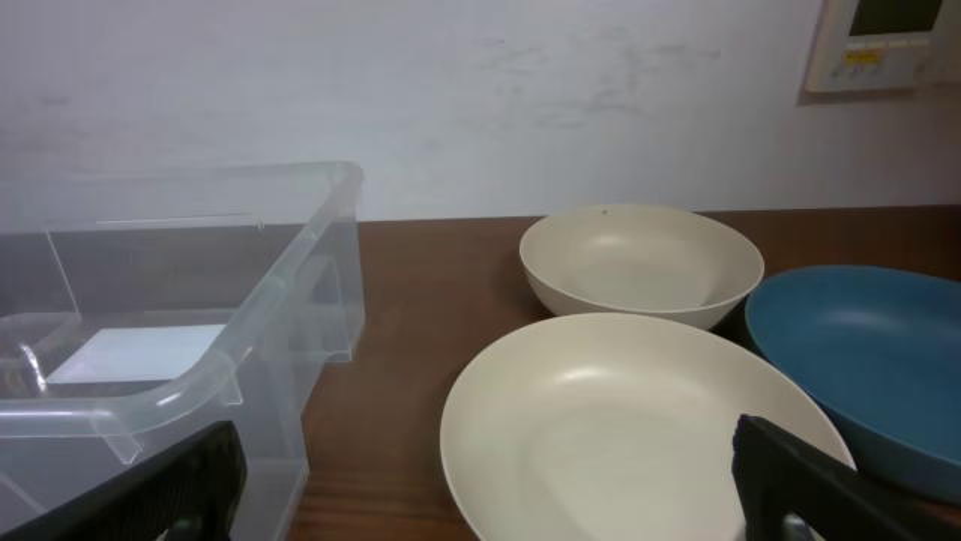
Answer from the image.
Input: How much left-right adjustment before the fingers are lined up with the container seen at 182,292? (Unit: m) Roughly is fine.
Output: left: 0.27 m
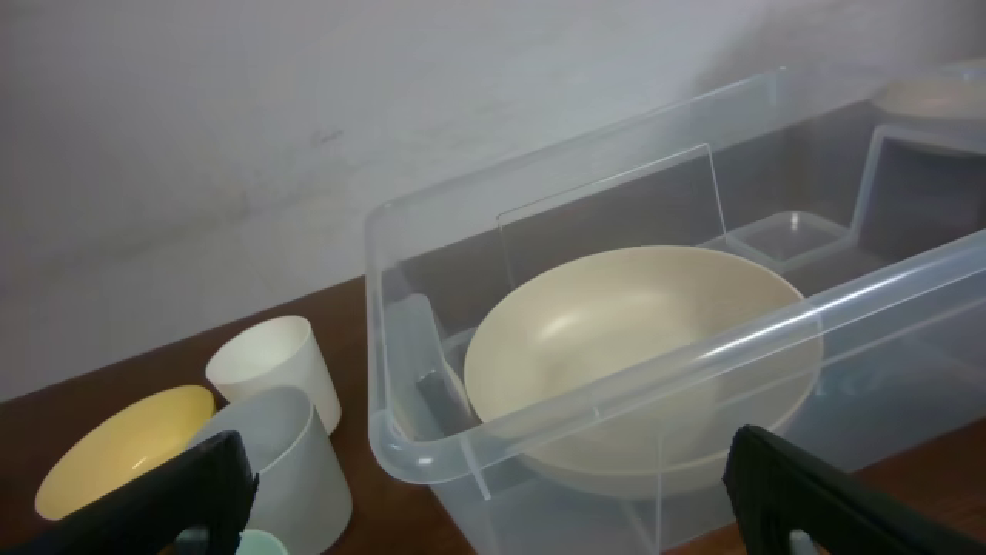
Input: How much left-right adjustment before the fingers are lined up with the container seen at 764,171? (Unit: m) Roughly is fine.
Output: right: 0.24 m
